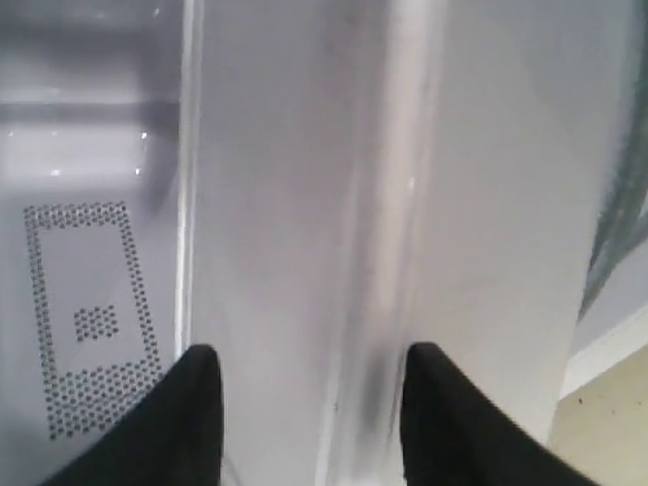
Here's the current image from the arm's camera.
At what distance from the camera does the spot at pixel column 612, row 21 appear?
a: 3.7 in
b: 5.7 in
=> b: 5.7 in
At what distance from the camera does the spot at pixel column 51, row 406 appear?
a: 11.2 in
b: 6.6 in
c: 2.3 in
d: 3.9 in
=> a: 11.2 in
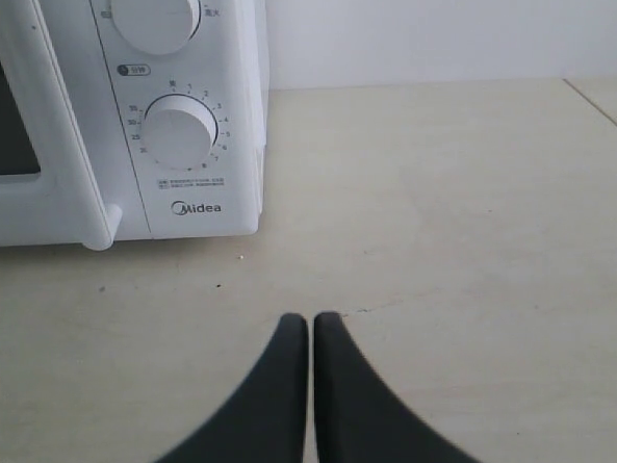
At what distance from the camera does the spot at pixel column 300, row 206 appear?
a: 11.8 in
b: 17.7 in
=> b: 17.7 in
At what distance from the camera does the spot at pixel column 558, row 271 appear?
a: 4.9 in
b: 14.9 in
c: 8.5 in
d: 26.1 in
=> b: 14.9 in
